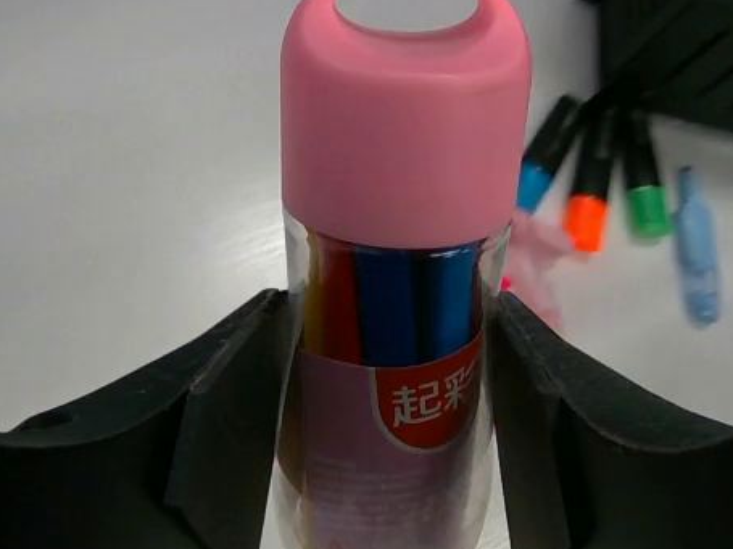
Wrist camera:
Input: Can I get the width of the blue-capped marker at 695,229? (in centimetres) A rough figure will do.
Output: About 3 centimetres.
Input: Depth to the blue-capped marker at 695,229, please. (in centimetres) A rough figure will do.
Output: 45 centimetres from the camera.
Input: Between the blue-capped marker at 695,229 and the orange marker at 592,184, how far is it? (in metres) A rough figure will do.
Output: I get 0.09 metres.
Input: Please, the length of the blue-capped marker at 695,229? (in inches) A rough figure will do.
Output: 5 inches.
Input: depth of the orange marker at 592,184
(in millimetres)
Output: I'd estimate 423 millimetres.
